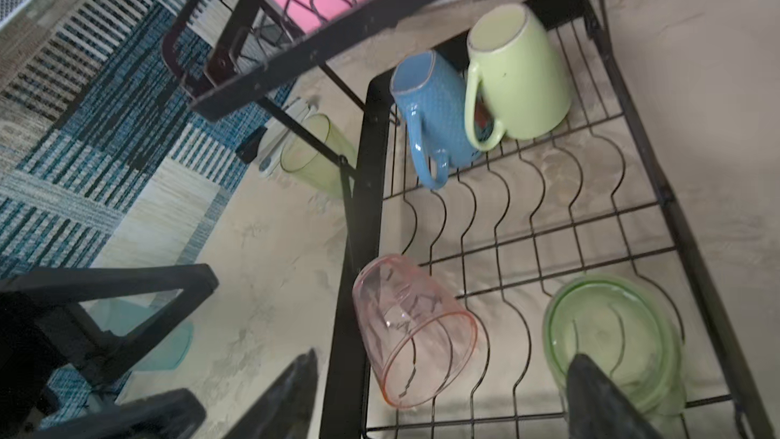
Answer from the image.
Query: Is the gripper's left side, from the camera's view, the side facing the pale-green mug @ (517,71)?
Result: no
Query: For the quickest grab of the pale-green mug @ (517,71), should the gripper parked at the right or left edge of the picture be used?
Result: right
Query: With the camera held level facing north, which way from centre lies the dish rack @ (564,206), east or west?
Result: east
Query: In photo terms, if a rope tied to the dish rack @ (564,206) is pulled rightwards, does the dish rack @ (564,206) move away from the centre or toward the centre?
Result: away from the centre
